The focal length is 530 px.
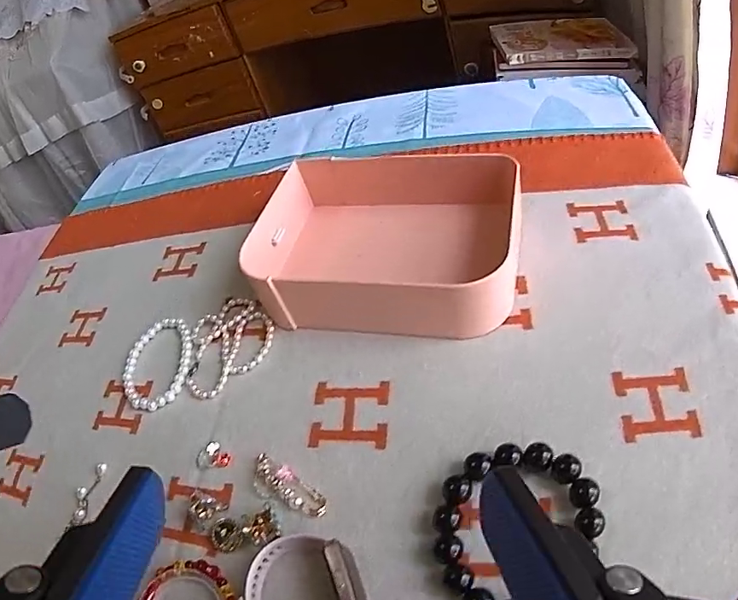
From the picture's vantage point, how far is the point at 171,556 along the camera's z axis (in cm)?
25.5

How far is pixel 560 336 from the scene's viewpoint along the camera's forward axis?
0.969ft

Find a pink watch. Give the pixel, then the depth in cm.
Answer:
[321,592], 22.6 cm

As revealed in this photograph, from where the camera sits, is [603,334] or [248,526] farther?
[603,334]

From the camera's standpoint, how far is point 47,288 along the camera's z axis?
0.483 m

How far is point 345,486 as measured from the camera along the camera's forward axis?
0.867ft

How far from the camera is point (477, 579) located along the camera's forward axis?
215mm

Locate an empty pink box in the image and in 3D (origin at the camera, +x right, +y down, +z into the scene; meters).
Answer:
(389,259), at (0.015, -0.029, 0.371)

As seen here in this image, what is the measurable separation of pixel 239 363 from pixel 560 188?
0.273m

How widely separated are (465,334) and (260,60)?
1.161 meters

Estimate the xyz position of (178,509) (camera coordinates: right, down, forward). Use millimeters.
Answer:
(-111, 123, 276)

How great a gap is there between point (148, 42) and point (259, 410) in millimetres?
1209

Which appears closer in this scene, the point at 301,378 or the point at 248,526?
the point at 248,526

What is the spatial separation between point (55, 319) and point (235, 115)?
99.8 centimetres

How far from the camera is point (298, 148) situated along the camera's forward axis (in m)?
0.524

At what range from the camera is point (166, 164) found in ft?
1.948

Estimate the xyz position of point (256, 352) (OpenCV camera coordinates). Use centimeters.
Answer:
(-7.6, 3.5, 34.6)

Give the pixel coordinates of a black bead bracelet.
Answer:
[454, 489]

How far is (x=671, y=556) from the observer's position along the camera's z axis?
0.639 ft

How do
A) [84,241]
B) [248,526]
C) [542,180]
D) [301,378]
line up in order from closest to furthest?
1. [248,526]
2. [301,378]
3. [542,180]
4. [84,241]
